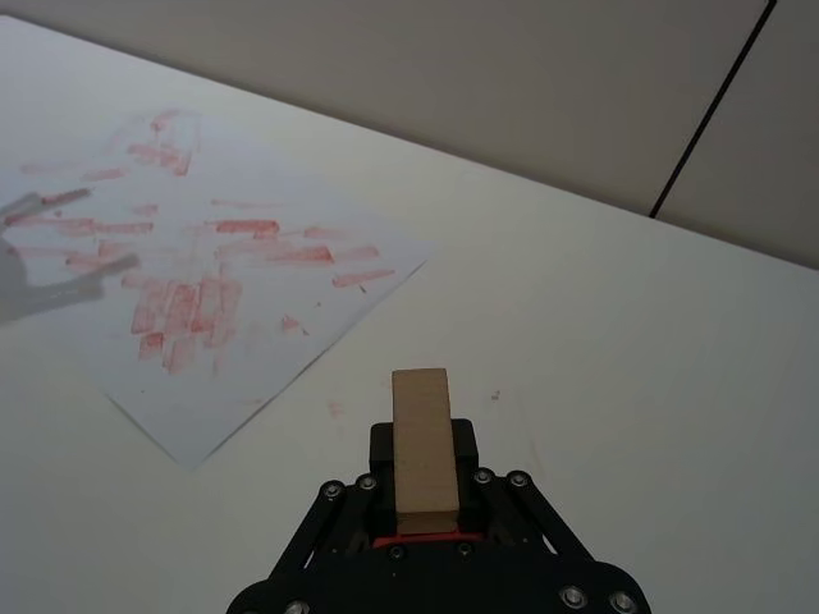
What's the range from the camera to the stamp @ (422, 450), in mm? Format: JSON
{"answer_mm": 149}
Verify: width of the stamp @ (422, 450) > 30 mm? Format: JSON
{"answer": false}
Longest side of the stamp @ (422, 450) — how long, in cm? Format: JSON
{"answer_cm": 4.9}
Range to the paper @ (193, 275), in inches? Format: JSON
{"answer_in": 12.8}
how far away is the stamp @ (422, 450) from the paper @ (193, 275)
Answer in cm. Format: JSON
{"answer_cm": 23.5}
